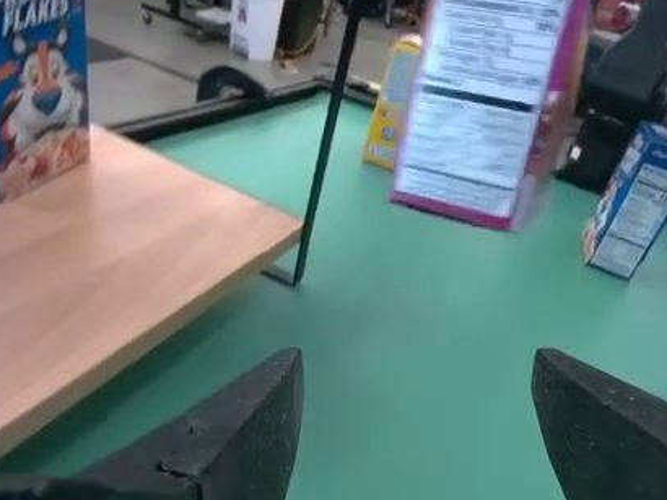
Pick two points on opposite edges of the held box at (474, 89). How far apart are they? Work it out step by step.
Physical size ≈ 3.9 cm
Edge pixels: (416, 77), (546, 106)
Size in the image = √((546 − 416)² + (106 − 77)²) = 133 px
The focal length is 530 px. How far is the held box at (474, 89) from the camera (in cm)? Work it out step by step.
Distance = focal length × physical size ÷ size in the image = 530 × 3.9 ÷ 133 = 15.5 cm
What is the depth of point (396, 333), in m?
0.327
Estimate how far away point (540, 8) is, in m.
0.144
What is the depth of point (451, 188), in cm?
16.2
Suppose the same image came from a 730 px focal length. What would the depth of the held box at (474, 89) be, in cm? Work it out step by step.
Distance = focal length × physical size ÷ size in the image = 730 × 3.9 ÷ 133 = 21.4 cm
